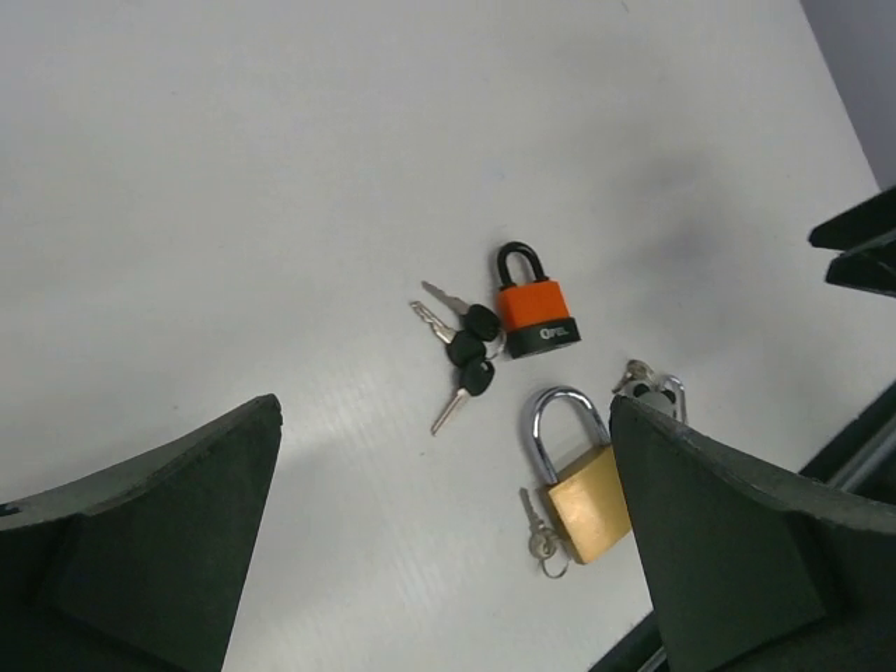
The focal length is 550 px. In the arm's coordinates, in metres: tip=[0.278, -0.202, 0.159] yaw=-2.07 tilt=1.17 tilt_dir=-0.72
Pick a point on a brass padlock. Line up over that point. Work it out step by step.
Brass padlock: at (585, 496)
Going straight down, the gripper lands at: (313, 437)
Error right in the image ≈ 0.162 m
Error up in the image ≈ -0.031 m
Image right, in the arm's axes = (cos(yaw), sin(yaw)) = (cos(-2.07), sin(-2.07)) = (-0.479, -0.878)
Image up, in the arm's axes = (-sin(yaw), cos(yaw)) = (0.878, -0.479)
Move = error right * image right + error up * image up = 0.162 * (-0.479, -0.878) + (-0.031) * (0.878, -0.479) = (-0.105, -0.127) m
Goal = tip + move = (0.278, -0.202) + (-0.105, -0.127) = (0.173, -0.329) m
Length of the move = sqrt((-0.105)^2 + (-0.127)^2) = 0.165 m
Lined up before the move (within 0.02 m)? 0.165 >= 0.02, so no
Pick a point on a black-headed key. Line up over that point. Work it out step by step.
Black-headed key: at (465, 349)
Going straight down, the gripper lands at: (313, 437)
Error right in the image ≈ 0.084 m
Error up in the image ≈ 0.053 m
Image right, in the arm's axes = (cos(yaw), sin(yaw)) = (cos(-2.07), sin(-2.07)) = (-0.479, -0.878)
Image up, in the arm's axes = (-sin(yaw), cos(yaw)) = (0.878, -0.479)
Move = error right * image right + error up * image up = 0.084 * (-0.479, -0.878) + 0.053 * (0.878, -0.479) = (0.006, -0.099) m
Goal = tip + move = (0.278, -0.202) + (0.006, -0.099) = (0.284, -0.301) m
Length of the move = sqrt(0.006^2 + (-0.099)^2) = 0.099 m
Lined up before the move (within 0.02 m)? 0.099 >= 0.02, so no
